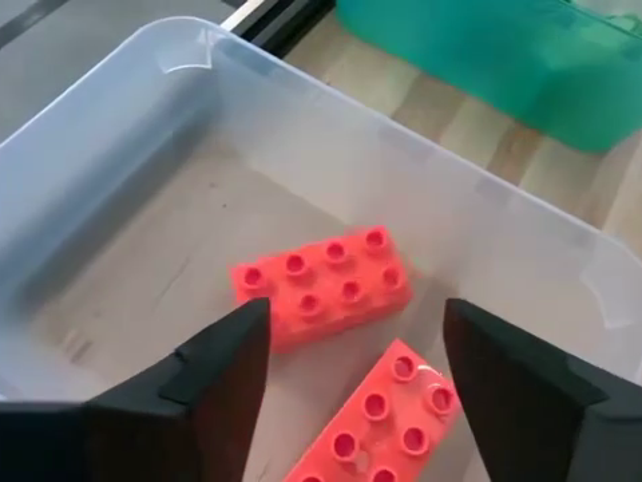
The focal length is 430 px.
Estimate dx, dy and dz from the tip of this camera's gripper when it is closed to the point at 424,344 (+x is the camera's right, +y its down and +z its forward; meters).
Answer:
(0.031, 0.022, 0.066)

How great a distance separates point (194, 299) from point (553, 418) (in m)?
0.143

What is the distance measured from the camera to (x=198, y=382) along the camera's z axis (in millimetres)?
64

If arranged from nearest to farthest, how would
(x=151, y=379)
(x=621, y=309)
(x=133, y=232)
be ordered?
(x=151, y=379)
(x=621, y=309)
(x=133, y=232)

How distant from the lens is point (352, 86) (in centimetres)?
23.1

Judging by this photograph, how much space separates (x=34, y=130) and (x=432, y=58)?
0.186 metres

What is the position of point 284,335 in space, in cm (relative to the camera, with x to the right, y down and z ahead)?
(-1.3, 3.4, 15.5)

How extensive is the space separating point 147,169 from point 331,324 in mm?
104

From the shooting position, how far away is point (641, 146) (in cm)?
22.2

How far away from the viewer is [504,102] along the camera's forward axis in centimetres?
22.3

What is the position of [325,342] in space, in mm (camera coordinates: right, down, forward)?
(2, 40, 172)

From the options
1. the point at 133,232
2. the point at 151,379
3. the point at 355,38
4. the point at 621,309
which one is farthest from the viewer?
the point at 355,38

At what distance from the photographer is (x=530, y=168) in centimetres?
21.4

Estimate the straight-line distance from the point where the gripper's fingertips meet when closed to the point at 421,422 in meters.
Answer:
0.057

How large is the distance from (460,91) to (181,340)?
18.7 cm

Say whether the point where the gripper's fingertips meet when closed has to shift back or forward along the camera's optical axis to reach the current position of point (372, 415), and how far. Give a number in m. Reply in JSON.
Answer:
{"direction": "forward", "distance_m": 0.033}

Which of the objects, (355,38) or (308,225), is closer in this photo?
(308,225)

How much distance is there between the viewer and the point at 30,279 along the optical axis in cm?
16.5

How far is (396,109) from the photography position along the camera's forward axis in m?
0.226

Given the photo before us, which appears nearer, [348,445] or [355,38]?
[348,445]

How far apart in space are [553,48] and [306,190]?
12.4cm

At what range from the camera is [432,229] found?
169mm

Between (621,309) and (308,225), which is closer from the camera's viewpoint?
(621,309)

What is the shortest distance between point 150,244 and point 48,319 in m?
0.048

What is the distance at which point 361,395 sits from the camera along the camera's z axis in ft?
0.477

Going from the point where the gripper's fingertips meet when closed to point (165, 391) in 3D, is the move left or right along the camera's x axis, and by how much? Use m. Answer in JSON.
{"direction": "left", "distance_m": 0.033}

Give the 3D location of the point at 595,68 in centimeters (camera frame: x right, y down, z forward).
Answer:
(11.8, -7.4, 18.4)
